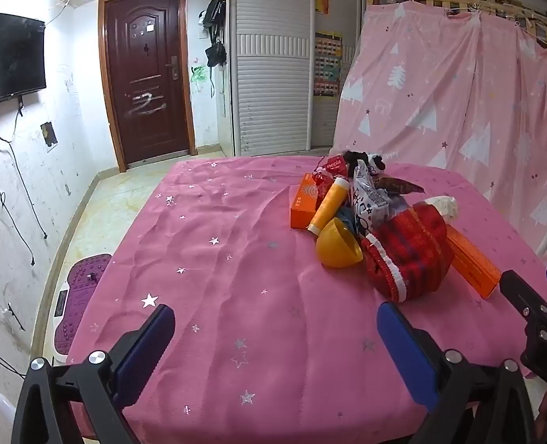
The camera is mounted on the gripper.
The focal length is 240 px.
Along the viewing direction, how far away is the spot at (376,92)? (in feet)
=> 4.4 ft
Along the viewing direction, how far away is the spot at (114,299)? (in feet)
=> 0.5 ft
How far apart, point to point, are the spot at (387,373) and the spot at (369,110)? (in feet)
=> 5.5 ft
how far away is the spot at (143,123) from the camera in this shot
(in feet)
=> 7.2 ft
